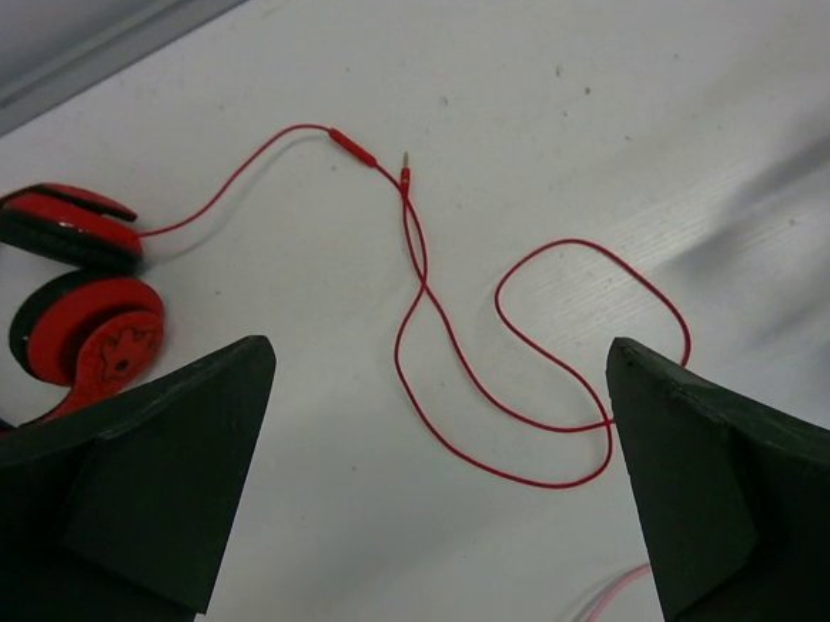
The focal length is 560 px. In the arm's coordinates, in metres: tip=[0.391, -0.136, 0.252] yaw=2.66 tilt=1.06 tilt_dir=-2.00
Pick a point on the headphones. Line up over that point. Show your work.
Headphones: at (86, 333)
Where the gripper would land: (486, 369)
Gap right in the image ≈ -0.249 m
Gap up in the image ≈ 0.022 m
Image right, in the arm's axes = (cos(yaw), sin(yaw)) = (cos(2.66), sin(2.66)) = (-0.886, 0.463)
Image up, in the arm's axes = (-sin(yaw), cos(yaw)) = (-0.463, -0.886)
Move = gap right × image right + gap up × image up = -0.249 × (-0.886, 0.463) + 0.022 × (-0.463, -0.886) = (0.210, -0.135) m
Target = tip + move = (0.391, -0.136) + (0.210, -0.135) = (0.601, -0.271) m
Distance to move = √(0.210² + (-0.135)²) = 0.250 m
Lined up already (within 0.02 m)? 0.250 ≥ 0.02, so no
